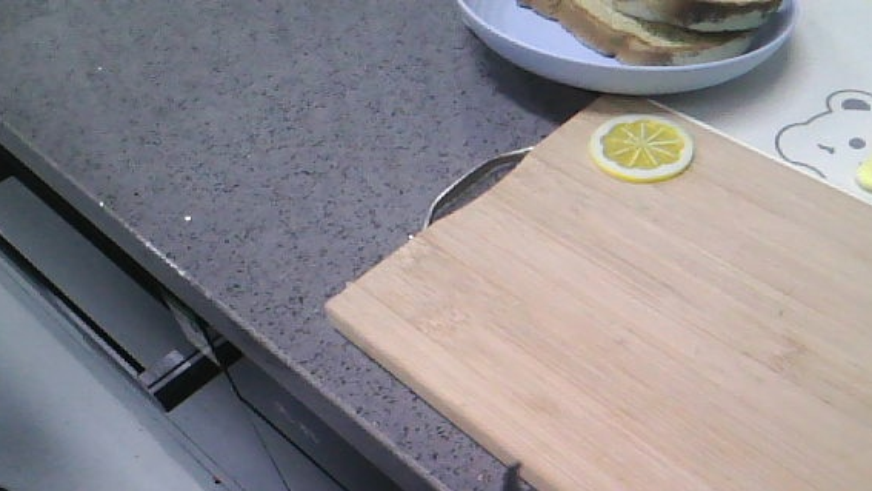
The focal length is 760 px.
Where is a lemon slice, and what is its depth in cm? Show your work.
Position in the image: (635, 146)
Endpoints: (589, 148), (692, 148)
Apparent size = 692 − 589 = 103 px
True size ≈ 5.8 cm
Depth = focal length × true size ÷ apparent size = 760 × 5.8 ÷ 103 = 42.8 cm
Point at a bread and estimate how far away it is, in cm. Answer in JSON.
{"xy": [639, 42], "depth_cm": 46.2}
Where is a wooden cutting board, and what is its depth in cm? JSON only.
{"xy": [722, 357], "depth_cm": 34.6}
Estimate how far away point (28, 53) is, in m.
0.548
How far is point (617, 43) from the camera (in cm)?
47.0
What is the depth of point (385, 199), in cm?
44.2
